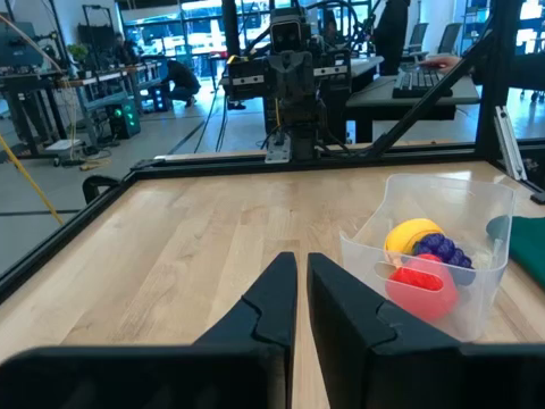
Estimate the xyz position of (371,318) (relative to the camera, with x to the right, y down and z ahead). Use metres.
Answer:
(0.018, 0.021, 0.067)

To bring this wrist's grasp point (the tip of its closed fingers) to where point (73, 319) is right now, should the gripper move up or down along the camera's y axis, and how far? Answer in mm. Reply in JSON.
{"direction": "down", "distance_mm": 103}

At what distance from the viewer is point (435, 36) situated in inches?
193.95

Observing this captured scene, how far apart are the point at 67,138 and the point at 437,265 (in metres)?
4.998

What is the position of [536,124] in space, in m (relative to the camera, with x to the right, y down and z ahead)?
(2.665, -0.808, 3.701)

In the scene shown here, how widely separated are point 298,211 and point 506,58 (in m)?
0.468

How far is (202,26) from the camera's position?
465.6 centimetres

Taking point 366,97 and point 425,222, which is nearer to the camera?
point 425,222

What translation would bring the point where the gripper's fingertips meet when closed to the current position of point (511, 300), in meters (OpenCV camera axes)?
(0.227, 0.075, 0.251)

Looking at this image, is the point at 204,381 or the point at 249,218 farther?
the point at 249,218

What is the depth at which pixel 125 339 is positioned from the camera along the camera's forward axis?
355 millimetres

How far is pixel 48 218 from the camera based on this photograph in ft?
9.126

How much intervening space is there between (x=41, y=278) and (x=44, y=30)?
486.1 centimetres

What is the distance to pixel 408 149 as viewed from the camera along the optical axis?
0.786 metres

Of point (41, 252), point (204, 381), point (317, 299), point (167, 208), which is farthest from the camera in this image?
point (167, 208)

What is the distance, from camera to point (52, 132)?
431.8 cm

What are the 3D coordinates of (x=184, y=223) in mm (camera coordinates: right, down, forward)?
(-140, 30, 582)

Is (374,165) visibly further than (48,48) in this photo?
No

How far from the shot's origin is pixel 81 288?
1.444ft

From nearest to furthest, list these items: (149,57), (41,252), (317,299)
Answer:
(317,299) < (41,252) < (149,57)

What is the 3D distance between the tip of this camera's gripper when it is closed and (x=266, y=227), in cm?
44.0

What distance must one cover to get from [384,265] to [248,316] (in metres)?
0.294

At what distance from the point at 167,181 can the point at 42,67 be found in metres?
3.940

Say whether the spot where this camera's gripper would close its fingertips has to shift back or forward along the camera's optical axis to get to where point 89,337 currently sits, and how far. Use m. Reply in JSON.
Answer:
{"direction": "forward", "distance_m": 0.249}

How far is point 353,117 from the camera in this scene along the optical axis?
43.47 inches

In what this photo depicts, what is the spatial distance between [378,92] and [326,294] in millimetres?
1199

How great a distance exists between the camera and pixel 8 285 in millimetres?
439
